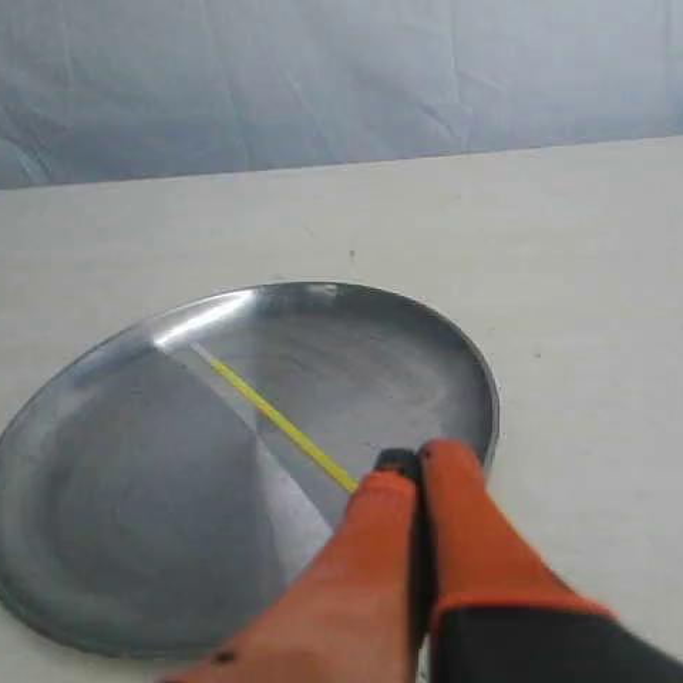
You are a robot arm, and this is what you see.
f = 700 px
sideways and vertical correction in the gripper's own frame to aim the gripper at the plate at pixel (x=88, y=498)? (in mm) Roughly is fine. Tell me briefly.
Go 159 millimeters to the left and 133 millimeters down.
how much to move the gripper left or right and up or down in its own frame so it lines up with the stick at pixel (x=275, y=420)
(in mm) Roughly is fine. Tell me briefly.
You'd move 75 millimeters to the left and 114 millimeters down.
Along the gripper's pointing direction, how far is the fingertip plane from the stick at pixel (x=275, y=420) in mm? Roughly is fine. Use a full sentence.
Only counting the approach direction, the stick at pixel (x=275, y=420) is forward of the fingertip plane by 238 millimeters.
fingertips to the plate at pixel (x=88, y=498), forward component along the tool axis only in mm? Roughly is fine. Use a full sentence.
The fingertips would draw even with the plate at pixel (x=88, y=498) after a forward move of 195 millimeters.
